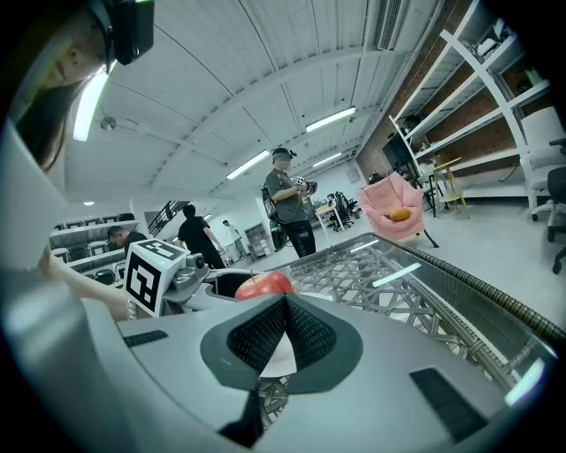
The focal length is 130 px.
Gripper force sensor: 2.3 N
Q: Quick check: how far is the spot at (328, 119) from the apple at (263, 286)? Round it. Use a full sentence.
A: As the crow flies, the spot at (328, 119) to the apple at (263, 286) is 3.5 metres.
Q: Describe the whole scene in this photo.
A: A wide-angle view from a gripper looks across a glass-topped table with a woven rim toward a large indoor workspace. Several people are around the room, with shelving along the sides and bright strip lights on a white ceiling. A red fruit and a cube with a black-and-white marker sit just beyond the gripper.
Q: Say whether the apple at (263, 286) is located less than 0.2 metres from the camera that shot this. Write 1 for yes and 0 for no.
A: 1
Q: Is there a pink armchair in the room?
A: Yes, there is a pink armchair in the room.
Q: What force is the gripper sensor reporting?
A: 2.3 N
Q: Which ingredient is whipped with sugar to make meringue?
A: Egg whites
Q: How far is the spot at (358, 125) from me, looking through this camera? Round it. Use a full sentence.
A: From the viewpoint of this photo, the spot at (358, 125) is 3.6 metres away.
